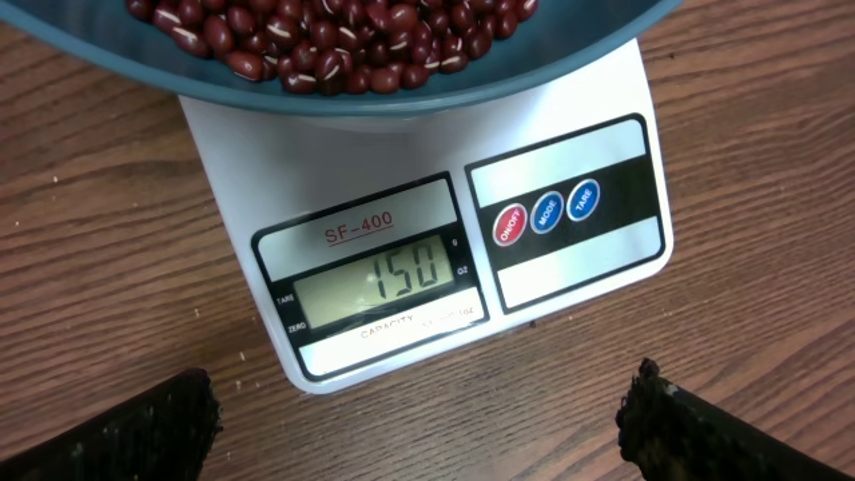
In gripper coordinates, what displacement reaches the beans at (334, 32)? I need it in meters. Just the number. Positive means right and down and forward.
[-0.021, -0.072, +0.042]
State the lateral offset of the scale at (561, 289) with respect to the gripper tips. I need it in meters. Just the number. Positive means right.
+0.050
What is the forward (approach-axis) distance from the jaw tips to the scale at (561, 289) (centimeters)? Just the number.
6.6
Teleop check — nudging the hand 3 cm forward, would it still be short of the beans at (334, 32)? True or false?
True
